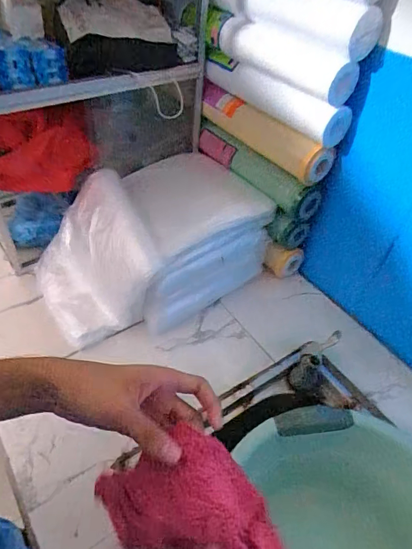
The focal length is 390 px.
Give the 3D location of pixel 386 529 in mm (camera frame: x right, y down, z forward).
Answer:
(246, 346, 537)

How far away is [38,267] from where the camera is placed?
73.5 centimetres

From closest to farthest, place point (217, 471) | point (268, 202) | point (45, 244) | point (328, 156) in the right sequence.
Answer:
point (217, 471) → point (328, 156) → point (268, 202) → point (45, 244)

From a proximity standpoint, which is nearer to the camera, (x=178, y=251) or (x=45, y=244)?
(x=178, y=251)

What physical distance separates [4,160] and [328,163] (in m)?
0.52

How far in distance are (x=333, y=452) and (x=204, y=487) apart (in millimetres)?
351

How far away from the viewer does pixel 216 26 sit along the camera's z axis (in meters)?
0.67

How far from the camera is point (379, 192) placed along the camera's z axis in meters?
0.60

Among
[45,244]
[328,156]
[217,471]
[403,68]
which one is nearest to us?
[217,471]

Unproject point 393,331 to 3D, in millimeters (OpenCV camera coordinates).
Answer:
(322, 98, 679)

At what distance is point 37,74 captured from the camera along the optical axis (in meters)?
0.57

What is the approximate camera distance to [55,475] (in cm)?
50.9

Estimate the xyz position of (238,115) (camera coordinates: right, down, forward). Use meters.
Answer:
(0.058, -0.284, 0.706)

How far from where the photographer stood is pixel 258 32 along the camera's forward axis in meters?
0.63

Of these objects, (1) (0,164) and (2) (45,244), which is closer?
(1) (0,164)

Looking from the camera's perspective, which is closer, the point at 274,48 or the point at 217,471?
the point at 217,471

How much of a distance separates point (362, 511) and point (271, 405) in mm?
186

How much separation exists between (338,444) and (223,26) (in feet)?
2.28

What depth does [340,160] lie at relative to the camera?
612mm

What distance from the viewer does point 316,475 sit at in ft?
1.91

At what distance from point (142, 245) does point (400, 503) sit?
20.16 inches

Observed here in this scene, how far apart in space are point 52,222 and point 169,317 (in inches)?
11.50

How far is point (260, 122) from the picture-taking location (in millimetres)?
694
